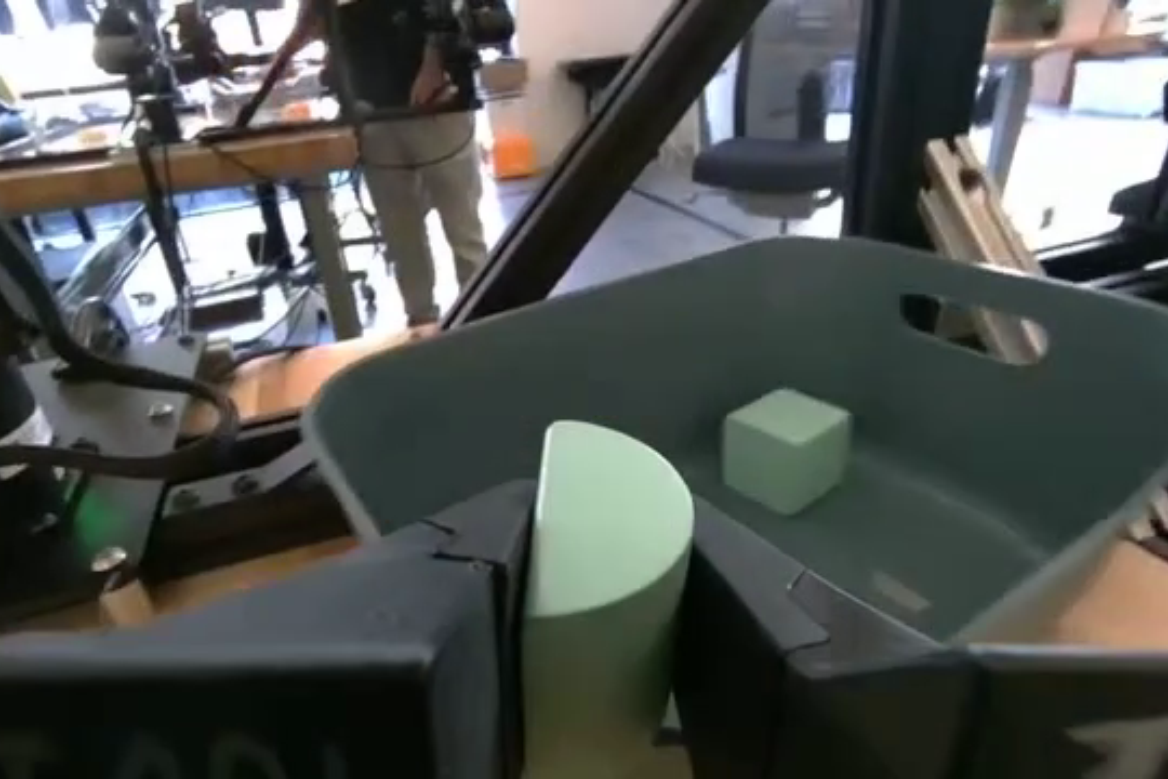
the light teal cube range from camera	23.8 cm.
the light teal cube aperture needed	4.5 cm.
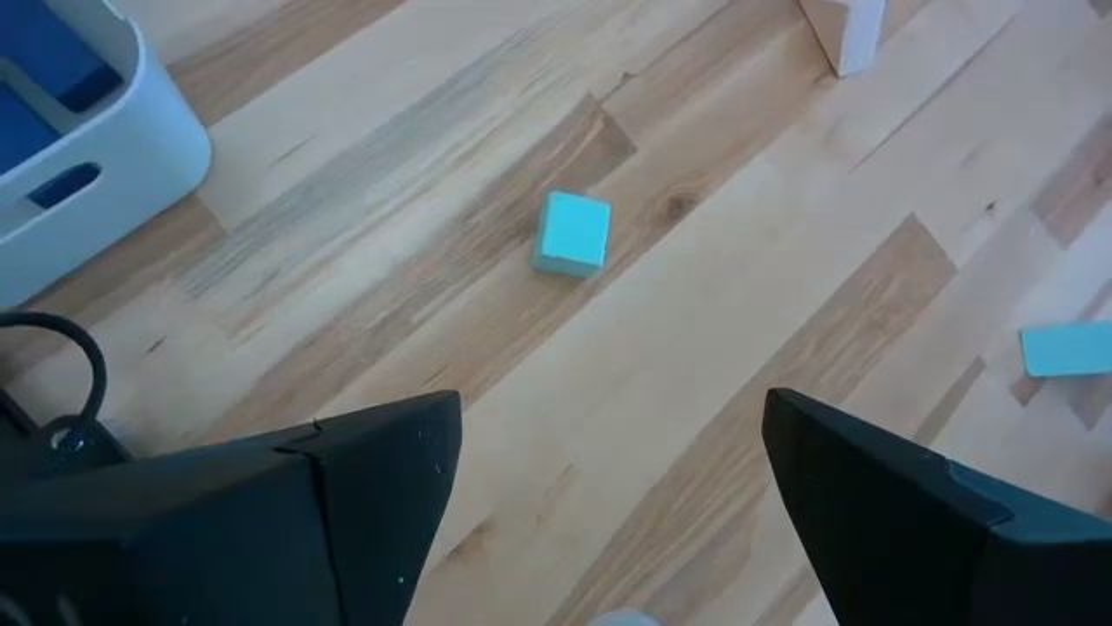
the teal cube at x=574, y=235 range from camera	25.7 cm.
the teal cube at x=574, y=235 aperture needed	3.1 cm.
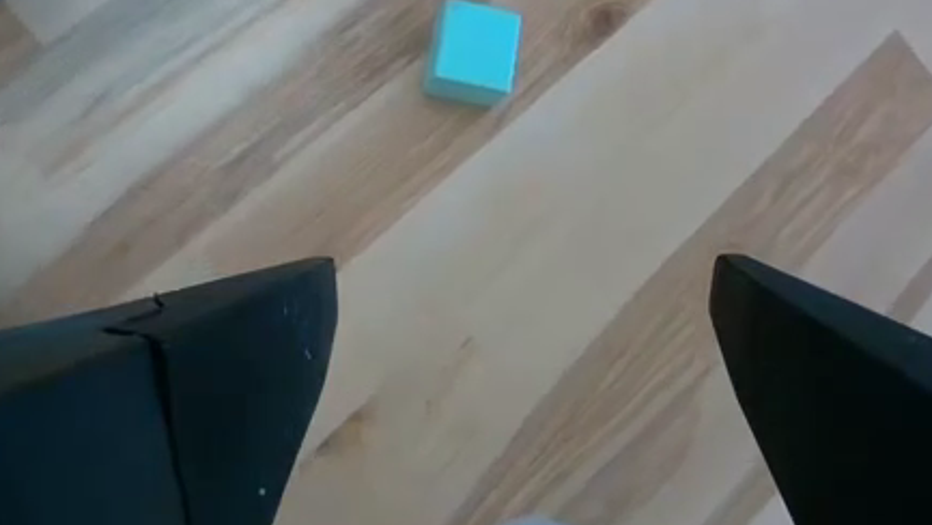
the teal cube at x=470, y=74 range from camera	25.4 cm.
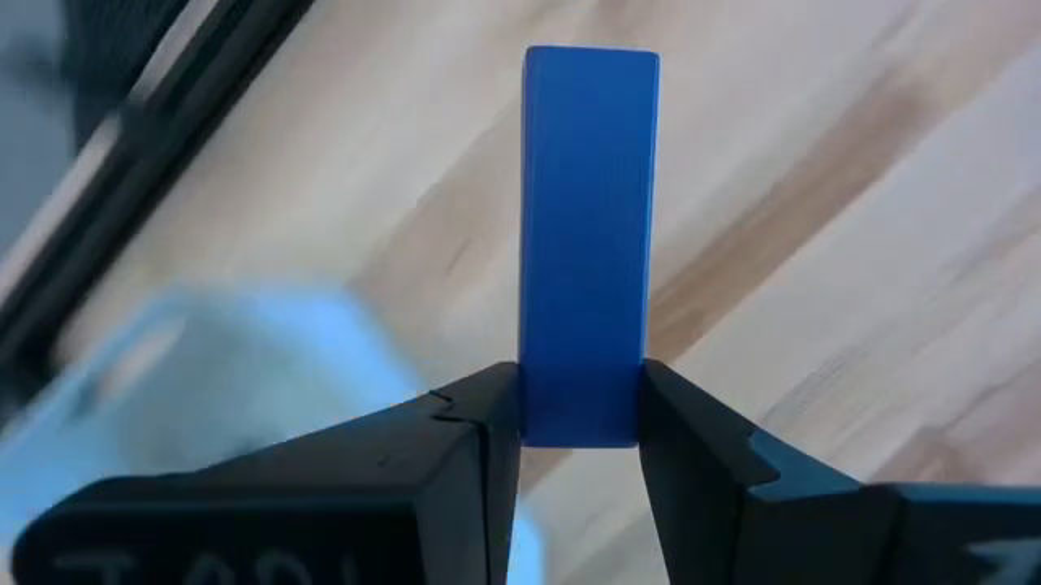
the blue bar range from camera	9.8 cm.
